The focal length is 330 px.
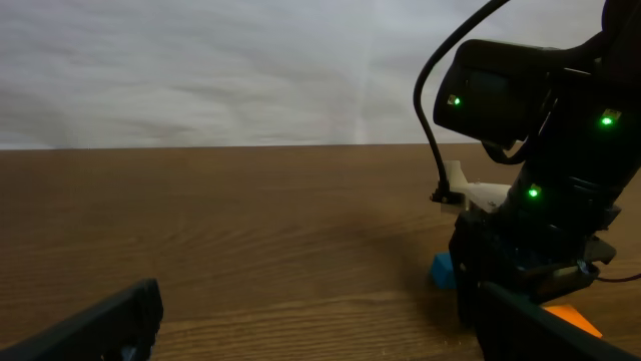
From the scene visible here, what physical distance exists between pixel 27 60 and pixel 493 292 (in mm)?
665

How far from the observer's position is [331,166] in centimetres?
58.5

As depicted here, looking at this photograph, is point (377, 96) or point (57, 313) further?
point (377, 96)

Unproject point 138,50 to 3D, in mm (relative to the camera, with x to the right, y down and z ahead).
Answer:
(-281, -210, 519)

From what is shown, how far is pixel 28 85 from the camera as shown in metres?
0.507

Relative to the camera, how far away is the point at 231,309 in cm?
30.2

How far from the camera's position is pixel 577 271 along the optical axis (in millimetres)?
220

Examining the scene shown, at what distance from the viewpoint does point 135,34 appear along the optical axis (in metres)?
0.507

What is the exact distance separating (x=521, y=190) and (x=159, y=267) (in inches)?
13.37

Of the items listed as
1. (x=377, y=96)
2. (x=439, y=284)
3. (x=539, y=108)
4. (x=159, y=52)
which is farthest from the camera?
(x=377, y=96)

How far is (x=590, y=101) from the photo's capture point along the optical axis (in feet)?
0.611

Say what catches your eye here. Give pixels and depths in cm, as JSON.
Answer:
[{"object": "blue cube", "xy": [443, 271], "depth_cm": 34.3}]

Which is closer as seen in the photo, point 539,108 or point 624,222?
point 539,108

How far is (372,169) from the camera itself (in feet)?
1.922

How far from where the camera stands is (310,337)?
0.283 meters

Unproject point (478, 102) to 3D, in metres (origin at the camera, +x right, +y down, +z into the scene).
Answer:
(0.104, -0.049, 0.203)

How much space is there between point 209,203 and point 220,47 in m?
0.272

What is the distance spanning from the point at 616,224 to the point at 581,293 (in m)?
0.223
